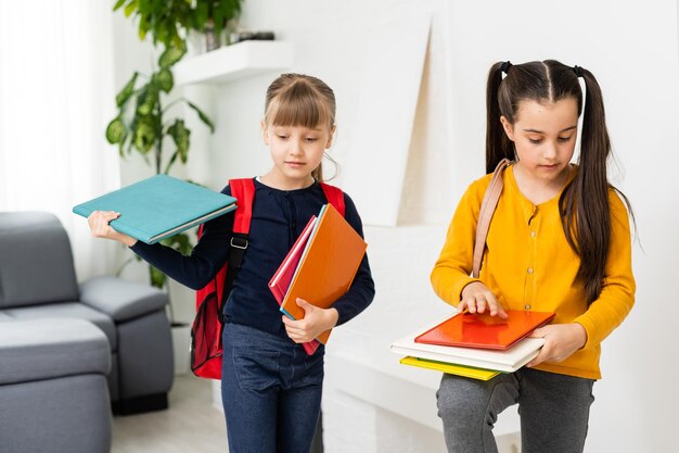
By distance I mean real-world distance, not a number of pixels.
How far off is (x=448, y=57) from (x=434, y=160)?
1.14 feet

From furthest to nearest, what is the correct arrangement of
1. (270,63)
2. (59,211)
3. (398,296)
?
(59,211) → (270,63) → (398,296)

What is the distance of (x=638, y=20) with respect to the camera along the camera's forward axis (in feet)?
6.91

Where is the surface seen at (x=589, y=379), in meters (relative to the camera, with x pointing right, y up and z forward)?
(0.47, -0.29, 1.67)

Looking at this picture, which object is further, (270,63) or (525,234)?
(270,63)

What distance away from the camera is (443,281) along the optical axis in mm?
1691

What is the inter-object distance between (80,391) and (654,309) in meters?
1.83

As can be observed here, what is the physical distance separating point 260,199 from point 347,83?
5.38 ft

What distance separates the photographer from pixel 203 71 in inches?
161

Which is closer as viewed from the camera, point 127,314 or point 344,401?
point 344,401

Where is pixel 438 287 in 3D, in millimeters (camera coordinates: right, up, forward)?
(191, -117, 1699)

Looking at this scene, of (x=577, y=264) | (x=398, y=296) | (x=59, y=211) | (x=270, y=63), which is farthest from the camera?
(x=59, y=211)

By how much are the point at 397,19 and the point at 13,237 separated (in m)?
2.08

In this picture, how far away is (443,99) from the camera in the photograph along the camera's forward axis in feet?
9.43

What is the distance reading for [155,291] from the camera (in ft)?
13.0

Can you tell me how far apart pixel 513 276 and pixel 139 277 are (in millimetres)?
3358

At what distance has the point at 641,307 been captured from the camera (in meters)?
2.19

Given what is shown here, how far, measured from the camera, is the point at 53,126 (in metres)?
4.37

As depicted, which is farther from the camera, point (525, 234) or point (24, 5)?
point (24, 5)

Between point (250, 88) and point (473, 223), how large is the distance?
8.13ft

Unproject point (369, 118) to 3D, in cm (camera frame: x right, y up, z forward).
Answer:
(11, 38, 312)

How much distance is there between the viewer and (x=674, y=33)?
2014mm

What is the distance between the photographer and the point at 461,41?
8.91ft
